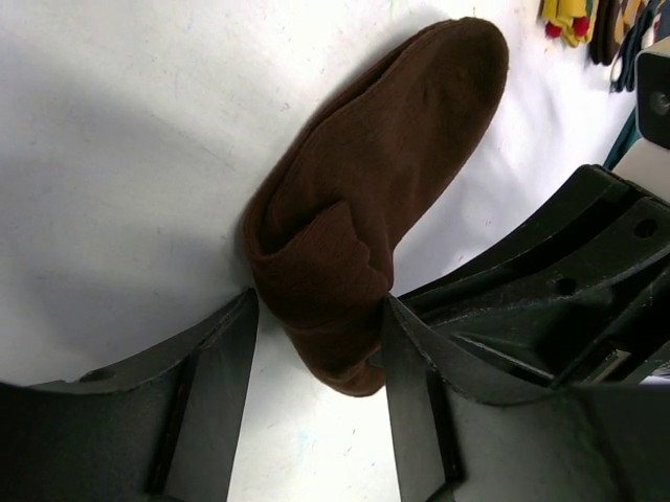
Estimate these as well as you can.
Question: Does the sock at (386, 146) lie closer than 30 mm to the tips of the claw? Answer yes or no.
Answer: no

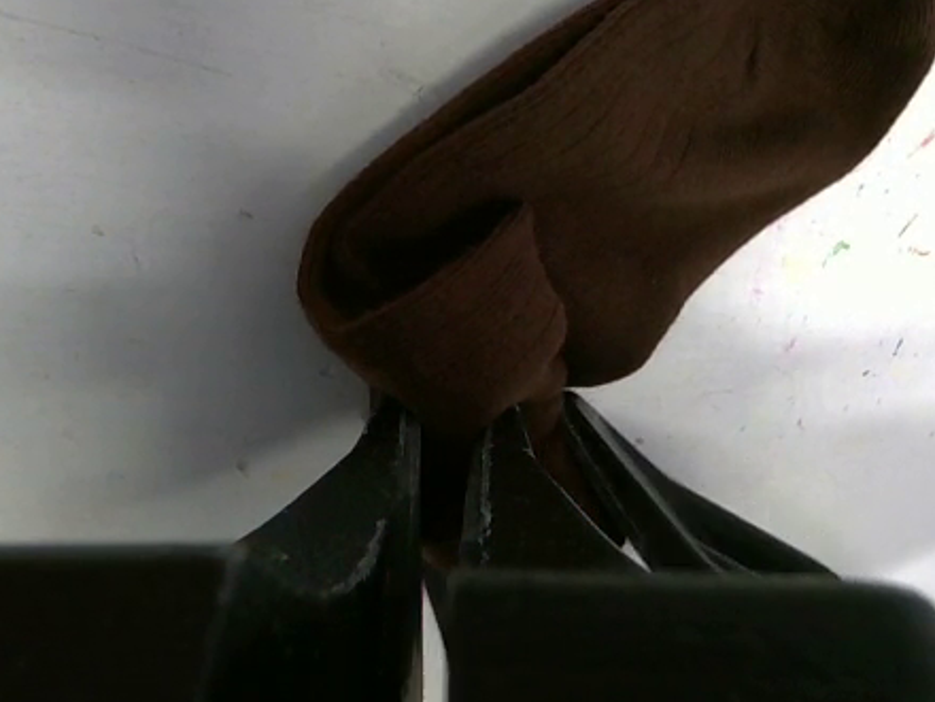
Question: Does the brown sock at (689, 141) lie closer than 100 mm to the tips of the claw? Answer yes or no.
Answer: yes

